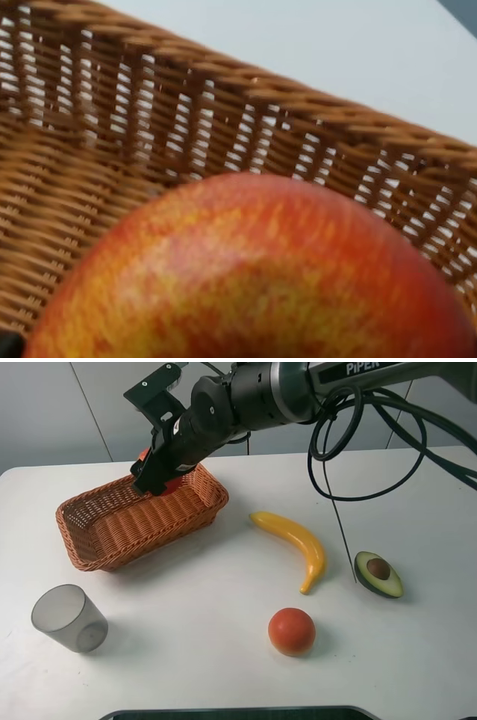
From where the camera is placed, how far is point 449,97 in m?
0.377

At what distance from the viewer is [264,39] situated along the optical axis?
0.375 m

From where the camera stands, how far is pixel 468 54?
0.396 m

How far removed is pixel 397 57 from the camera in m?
0.385

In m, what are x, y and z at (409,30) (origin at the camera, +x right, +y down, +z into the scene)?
(0.100, -0.087, 0.397)

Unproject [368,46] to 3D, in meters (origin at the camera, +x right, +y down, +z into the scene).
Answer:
(0.074, -0.076, 0.386)

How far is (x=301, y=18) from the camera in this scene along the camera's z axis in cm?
38.7

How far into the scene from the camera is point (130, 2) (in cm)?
37.0

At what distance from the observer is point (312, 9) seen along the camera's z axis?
1.285 ft

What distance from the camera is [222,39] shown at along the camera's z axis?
1.210ft

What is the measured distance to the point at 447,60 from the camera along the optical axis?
0.391 meters
